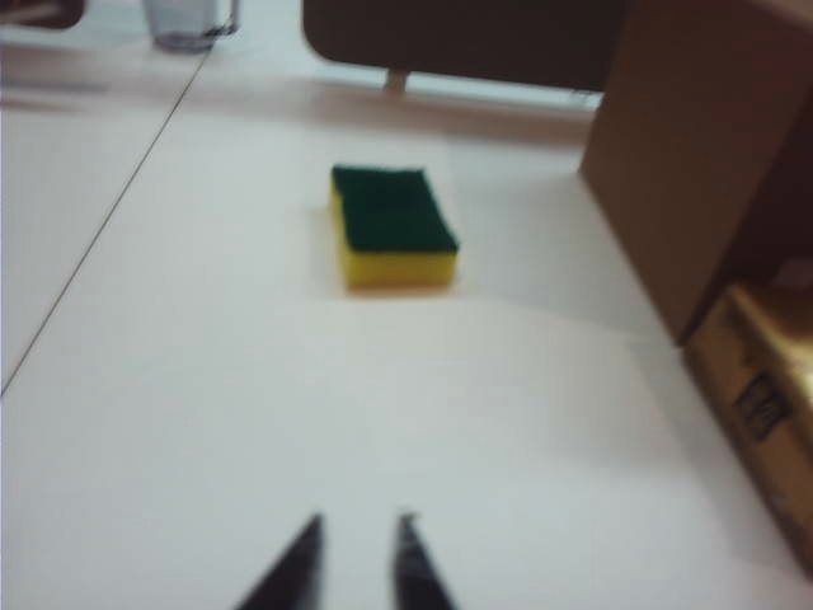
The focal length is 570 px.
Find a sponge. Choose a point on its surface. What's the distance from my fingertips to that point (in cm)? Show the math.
Where the fingertips would meet: at (361, 537), depth ≈ 9.5 cm
Sponge: at (396, 242), depth ≈ 35.0 cm
Ahead = object depth − fingertip depth = 35.0 − 9.5 = 25.5 cm
Right of the fingertips ≈ -0.3 cm
Down from the fingertips ≈ -7.7 cm
Distance = √(ahead² + right² + down²) = √(25.5² + (-0.3)² + (-7.7)²) = 26.6 cm
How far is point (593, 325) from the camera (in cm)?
35.7
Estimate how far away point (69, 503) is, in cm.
22.4
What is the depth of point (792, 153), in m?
0.275
